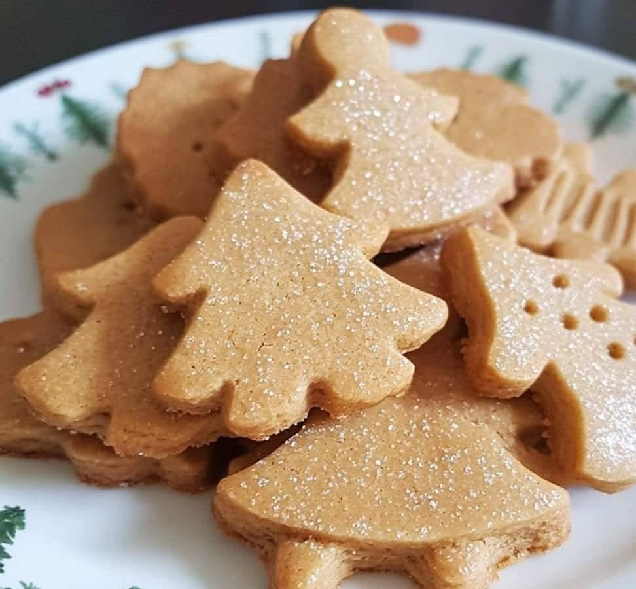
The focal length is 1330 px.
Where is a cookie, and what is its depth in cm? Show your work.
Position in the image: (287, 313)
Edge pixels: (161, 271), (421, 344)
Size in pixels = √((421 - 161)² + (344 - 271)²) = 270 px
Real size ≈ 5.3 cm
Depth = focal length · real size / size in pixels = 1330 · 5.3 / 270 = 26.1 cm
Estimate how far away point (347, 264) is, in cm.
26.7
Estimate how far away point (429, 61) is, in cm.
37.1
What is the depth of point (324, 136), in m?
0.29
